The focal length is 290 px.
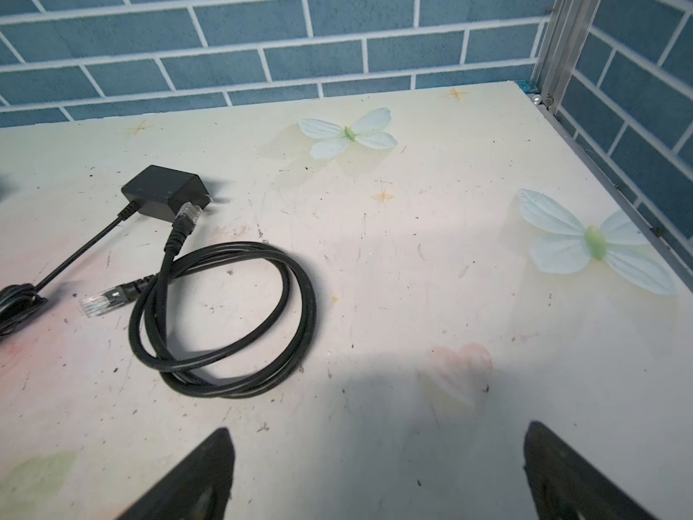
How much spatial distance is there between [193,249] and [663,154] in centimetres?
42.1

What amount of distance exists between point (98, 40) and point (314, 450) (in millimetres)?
482

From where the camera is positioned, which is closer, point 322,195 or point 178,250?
point 178,250

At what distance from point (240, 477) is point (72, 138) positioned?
0.428m

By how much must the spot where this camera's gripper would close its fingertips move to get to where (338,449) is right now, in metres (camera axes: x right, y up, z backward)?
(-0.011, -0.034, -0.051)

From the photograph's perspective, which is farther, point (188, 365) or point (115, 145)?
point (115, 145)

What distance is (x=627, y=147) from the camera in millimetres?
283

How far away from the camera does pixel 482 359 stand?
15.9cm

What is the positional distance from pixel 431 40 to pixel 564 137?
7.83 inches

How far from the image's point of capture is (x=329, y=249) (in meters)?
0.224

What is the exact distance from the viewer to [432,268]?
0.201m

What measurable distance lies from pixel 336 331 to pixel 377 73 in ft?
1.146

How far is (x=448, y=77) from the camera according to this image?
0.394m

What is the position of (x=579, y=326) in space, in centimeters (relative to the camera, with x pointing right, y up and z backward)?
(14.0, -3.7, -16.2)

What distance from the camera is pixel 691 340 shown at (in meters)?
0.148

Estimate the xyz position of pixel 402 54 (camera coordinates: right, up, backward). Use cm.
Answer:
(7.4, 24.5, -37.8)

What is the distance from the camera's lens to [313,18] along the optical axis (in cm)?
35.6

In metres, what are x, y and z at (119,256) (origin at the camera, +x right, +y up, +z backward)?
(-0.175, 0.002, -0.247)

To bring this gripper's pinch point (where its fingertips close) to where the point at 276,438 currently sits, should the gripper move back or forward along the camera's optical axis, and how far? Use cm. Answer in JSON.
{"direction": "forward", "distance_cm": 5.8}

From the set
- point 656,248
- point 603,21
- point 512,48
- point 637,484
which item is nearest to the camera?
point 637,484

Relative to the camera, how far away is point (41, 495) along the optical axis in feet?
0.496

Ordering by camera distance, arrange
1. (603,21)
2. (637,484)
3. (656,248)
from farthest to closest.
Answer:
(603,21) → (656,248) → (637,484)

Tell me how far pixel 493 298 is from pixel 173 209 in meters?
0.246

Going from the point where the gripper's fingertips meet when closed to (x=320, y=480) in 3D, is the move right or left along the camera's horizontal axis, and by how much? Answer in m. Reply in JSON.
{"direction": "left", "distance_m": 0.020}

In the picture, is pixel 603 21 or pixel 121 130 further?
pixel 121 130

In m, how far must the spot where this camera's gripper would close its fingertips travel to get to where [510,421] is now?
0.090

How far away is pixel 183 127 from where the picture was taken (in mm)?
374
